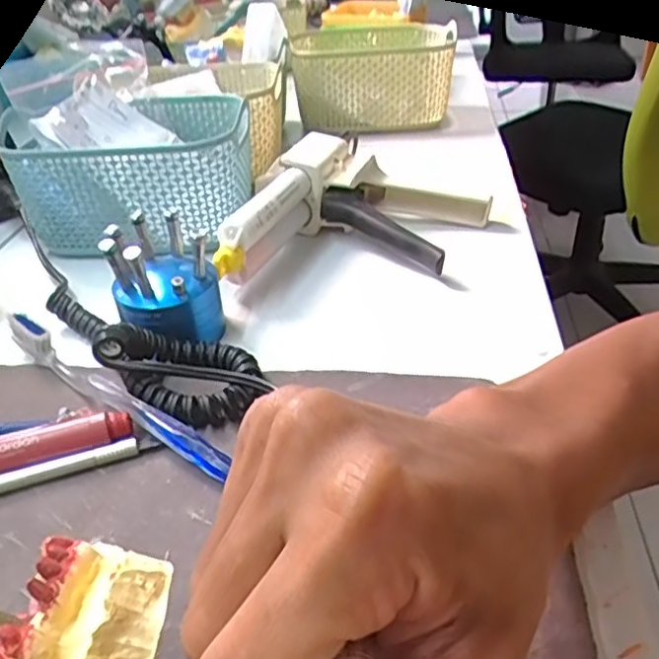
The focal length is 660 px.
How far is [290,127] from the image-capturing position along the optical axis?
0.711 metres

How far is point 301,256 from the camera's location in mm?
471

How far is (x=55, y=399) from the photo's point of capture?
0.347 m

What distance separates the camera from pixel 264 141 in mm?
550

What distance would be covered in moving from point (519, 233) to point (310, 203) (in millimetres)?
152

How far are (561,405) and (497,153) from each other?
0.437m

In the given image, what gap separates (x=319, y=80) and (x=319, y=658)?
1.958ft

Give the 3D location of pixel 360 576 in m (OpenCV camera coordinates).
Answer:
(0.006, 0.046, 0.122)

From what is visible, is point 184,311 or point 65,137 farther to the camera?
point 65,137

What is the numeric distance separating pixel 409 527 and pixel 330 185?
370 millimetres

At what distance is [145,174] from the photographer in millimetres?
434

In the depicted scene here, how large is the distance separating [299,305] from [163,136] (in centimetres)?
19.7

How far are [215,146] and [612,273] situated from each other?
1386 mm

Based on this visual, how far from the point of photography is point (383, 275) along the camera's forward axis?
1.520 feet

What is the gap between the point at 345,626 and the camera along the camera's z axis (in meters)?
0.122

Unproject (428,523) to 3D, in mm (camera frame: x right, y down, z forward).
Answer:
(19, 37, 127)

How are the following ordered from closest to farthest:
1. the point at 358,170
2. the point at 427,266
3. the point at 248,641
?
the point at 248,641 < the point at 427,266 < the point at 358,170

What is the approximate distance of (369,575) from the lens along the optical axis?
0.123 m

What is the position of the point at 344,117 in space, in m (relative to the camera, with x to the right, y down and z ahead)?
(0.015, -0.211, 0.661)

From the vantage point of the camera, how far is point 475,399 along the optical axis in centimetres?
21.9

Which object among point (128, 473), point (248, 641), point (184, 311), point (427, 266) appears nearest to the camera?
point (248, 641)

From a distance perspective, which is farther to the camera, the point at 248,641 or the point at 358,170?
the point at 358,170
